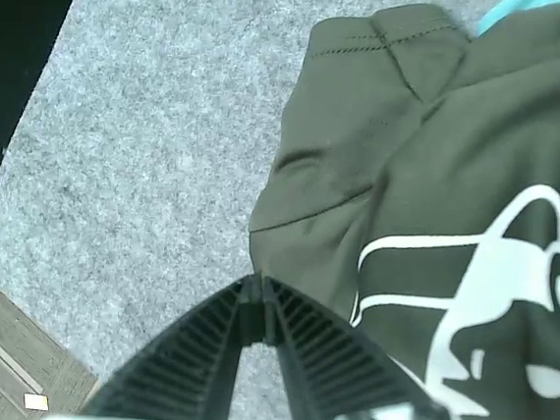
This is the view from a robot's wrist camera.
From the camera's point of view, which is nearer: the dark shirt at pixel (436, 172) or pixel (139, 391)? Pixel (139, 391)
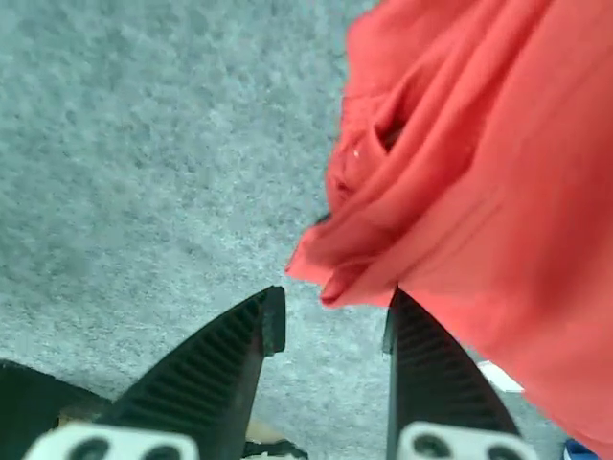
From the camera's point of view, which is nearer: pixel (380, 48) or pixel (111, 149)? Pixel (380, 48)
